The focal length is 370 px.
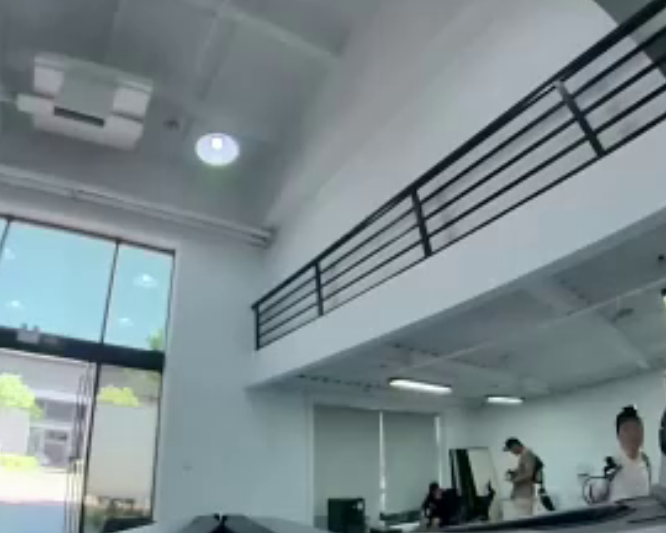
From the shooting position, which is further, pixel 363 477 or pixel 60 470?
pixel 363 477

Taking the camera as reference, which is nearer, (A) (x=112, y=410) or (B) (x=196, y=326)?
(A) (x=112, y=410)

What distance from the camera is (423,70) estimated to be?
3582 millimetres

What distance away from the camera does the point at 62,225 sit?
4.146m

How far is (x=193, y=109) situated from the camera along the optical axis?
4.517m

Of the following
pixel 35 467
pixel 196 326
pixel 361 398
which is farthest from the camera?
pixel 361 398

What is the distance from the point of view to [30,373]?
329.0 centimetres

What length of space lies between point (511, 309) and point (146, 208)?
433.7cm

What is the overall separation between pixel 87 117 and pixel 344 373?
4397 mm

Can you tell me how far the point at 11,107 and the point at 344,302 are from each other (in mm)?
4714

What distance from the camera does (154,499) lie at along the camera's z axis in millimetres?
3382

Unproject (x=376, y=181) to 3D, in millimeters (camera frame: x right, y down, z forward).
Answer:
(442, -850, 3886)

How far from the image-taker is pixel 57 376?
11.425ft

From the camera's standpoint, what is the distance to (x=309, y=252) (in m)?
4.557

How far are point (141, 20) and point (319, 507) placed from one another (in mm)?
6479

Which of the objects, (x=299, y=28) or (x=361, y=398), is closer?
(x=299, y=28)

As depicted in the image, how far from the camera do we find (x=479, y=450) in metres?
6.533

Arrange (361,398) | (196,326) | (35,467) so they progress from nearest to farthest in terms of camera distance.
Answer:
(35,467)
(196,326)
(361,398)

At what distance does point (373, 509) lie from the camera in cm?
510.7

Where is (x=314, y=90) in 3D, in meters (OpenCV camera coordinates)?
(-0.151, -2.228, 4.695)

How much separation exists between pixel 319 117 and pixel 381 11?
56.26 inches

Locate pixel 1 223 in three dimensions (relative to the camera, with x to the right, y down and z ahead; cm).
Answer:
(-420.3, -78.0, 364.9)

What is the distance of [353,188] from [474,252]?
5.982 feet
